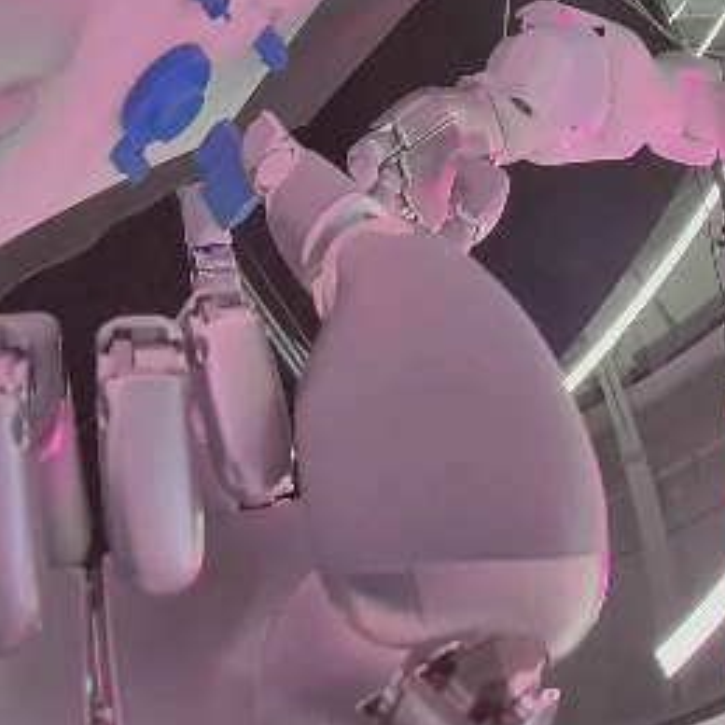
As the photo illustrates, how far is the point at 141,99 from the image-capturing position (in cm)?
15.1

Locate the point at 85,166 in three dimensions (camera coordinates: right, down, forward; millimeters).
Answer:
(-162, -89, 168)

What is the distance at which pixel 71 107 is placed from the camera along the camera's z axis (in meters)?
0.119

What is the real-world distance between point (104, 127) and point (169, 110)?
3.9cm

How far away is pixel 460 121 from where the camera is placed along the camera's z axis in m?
0.250

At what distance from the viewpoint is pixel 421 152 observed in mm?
255

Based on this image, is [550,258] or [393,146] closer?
[393,146]

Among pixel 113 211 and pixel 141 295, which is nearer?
pixel 113 211

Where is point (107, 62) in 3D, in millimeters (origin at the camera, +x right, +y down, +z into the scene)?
(-112, -105, 119)

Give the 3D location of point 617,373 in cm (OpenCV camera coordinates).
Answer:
(197.1, 13.8, 262.2)

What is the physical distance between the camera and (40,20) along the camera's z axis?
0.226ft

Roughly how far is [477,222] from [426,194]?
4.3cm

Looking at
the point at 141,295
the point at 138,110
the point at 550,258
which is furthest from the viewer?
the point at 550,258

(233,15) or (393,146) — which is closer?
(233,15)

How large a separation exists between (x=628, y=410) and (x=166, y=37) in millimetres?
3064

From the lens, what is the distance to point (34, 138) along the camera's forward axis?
0.367 ft

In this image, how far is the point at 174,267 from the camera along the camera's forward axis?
776 mm

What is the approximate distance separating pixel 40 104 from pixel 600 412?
126.09 inches

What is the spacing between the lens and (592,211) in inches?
45.40

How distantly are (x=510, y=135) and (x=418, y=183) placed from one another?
7.9cm

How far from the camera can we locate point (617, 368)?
8.829 ft

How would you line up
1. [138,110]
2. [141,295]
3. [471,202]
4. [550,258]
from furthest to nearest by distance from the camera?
[550,258]
[141,295]
[471,202]
[138,110]

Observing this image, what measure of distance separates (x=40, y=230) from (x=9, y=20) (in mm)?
152
